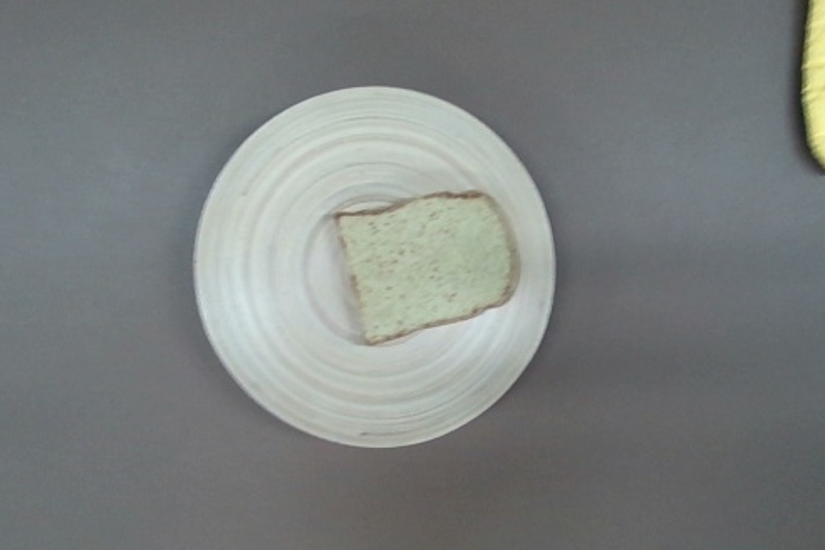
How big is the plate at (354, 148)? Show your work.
Real span ≈ 30.9 cm
Edges: (195, 267), (554, 267)
Span in the image = 554 − 195 = 359 px
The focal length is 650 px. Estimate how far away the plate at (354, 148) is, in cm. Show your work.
Distance = focal length × real span / span in the image = 650 × 30.9 / 359 = 55.9 cm
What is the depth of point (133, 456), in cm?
60.1
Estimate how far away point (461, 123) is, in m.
0.547
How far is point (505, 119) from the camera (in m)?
0.581
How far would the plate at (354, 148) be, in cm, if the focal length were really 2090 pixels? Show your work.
Distance = focal length × real span / span in the image = 2090 × 30.9 / 359 = 179.9 cm
